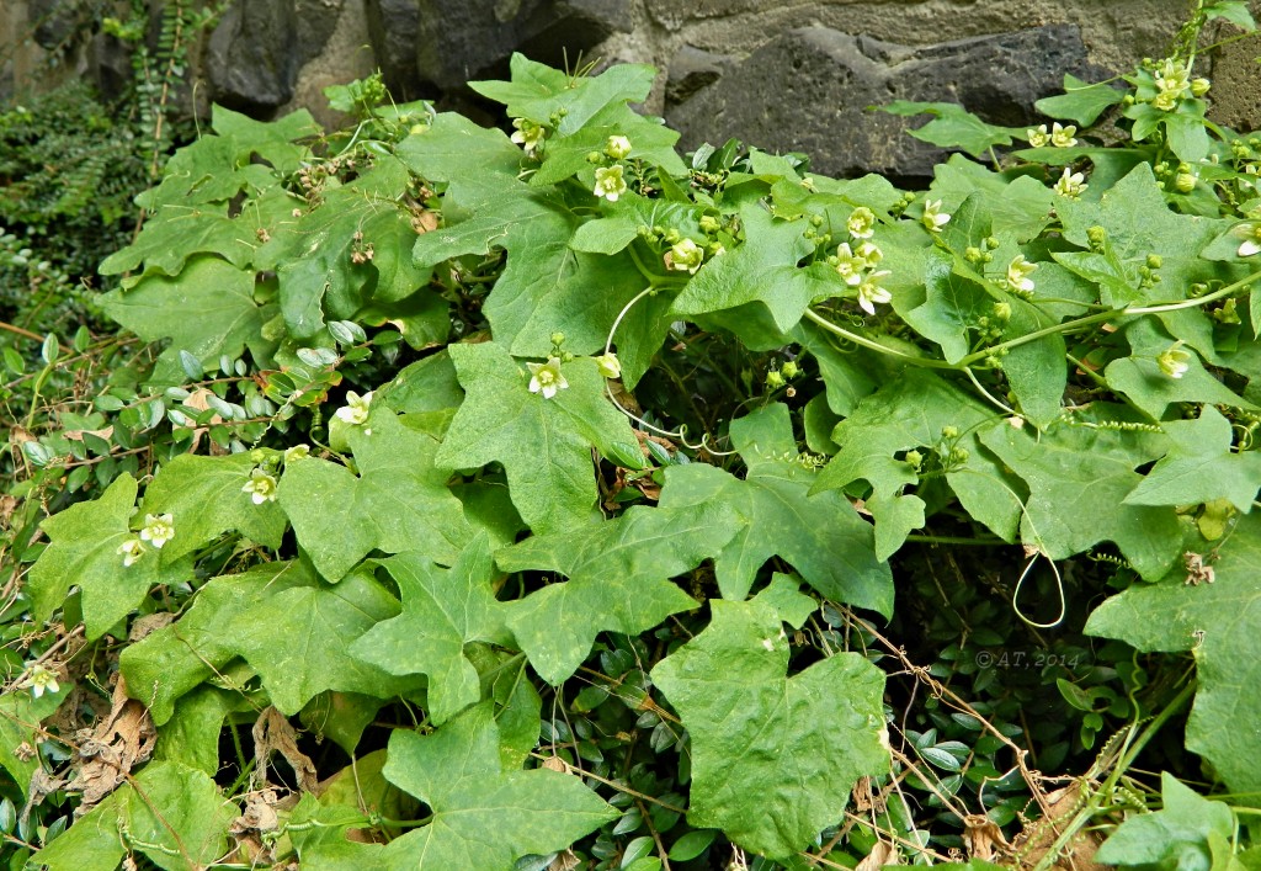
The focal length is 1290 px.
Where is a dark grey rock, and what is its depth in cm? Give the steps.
Position in the image: (862, 78)
Endpoints: (666, 118), (1097, 69)
Size in the image = √((1097 − 666)² + (118 − 69)²) = 434 px
True size ≈ 21.9 cm
Depth = focal length × true size ÷ size in the image = 1290 × 21.9 ÷ 434 = 65.1 cm
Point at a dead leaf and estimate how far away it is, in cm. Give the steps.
Position in the image: (112, 749)
Endpoints: (75, 816), (138, 702)
Size in the image = √((138 − 75)² + (816 − 702)²) = 130 px
True size ≈ 4.5 cm
Depth = focal length × true size ÷ size in the image = 1290 × 4.5 ÷ 130 = 44.7 cm
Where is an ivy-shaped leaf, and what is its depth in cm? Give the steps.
Position in the image: (266, 637)
Endpoints: (120, 660), (398, 612)
Size in the image = √((398 − 120)² + (660 − 612)²) = 282 px
True size ≈ 9.6 cm
Depth = focal length × true size ÷ size in the image = 1290 × 9.6 ÷ 282 = 43.9 cm
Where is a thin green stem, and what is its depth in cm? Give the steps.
Position in the image: (877, 345)
Endpoints: (805, 315), (961, 367)
Size in the image = √((961 − 805)² + (367 − 315)²) = 164 px
True size ≈ 6.0 cm
Depth = focal length × true size ÷ size in the image = 1290 × 6.0 ÷ 164 = 47.2 cm
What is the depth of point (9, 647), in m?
0.492
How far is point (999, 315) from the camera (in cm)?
45.4
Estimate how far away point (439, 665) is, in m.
0.412
